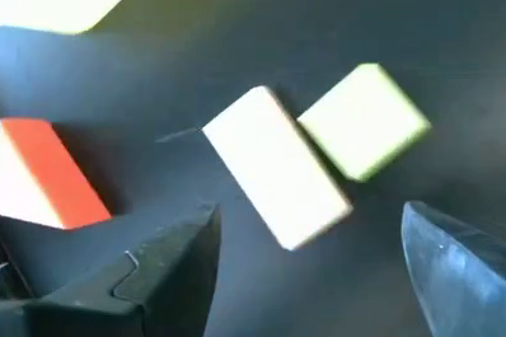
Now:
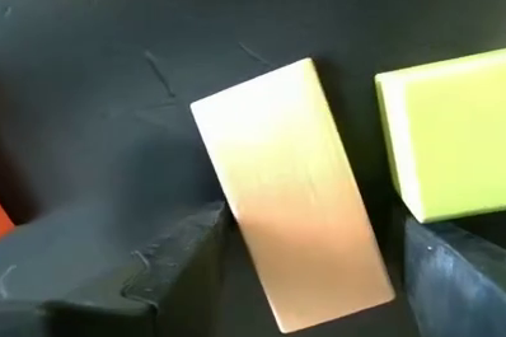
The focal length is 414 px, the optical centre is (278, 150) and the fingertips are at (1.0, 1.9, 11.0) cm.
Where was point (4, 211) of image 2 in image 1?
[105, 207]
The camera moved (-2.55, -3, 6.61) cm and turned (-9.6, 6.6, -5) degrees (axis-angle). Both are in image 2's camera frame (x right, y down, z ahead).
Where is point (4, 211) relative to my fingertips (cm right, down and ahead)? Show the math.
Same point in image 1: (105, 207)
Lens distortion: small
Without the rotation = (105, 207) rotated by (9.6, -6.6, 5) degrees = (46, 120)
Shift in y = 120 - 211 = -91 px
Pixels from centre = 120 - 150 = -30 px
Depth = (focal length × move down - pixels from centre × move ahead) / shift = (414 × (-3) - (-30) × 6.61) / (-91) = (-1242 - (-198.3)) / (-91) = -1043.7 / (-91) = 11.5 cm
Right of the camera ≈ -7.8 cm
Down from the camera ≈ 1.7 cm
Offset = (right, down, depth) - fingertips = (-7.8, 1.7, 11.5) - (1.0, 1.9, 11.0) = (-8.8, -0.2, 0.5) cm
Between the fingers? no
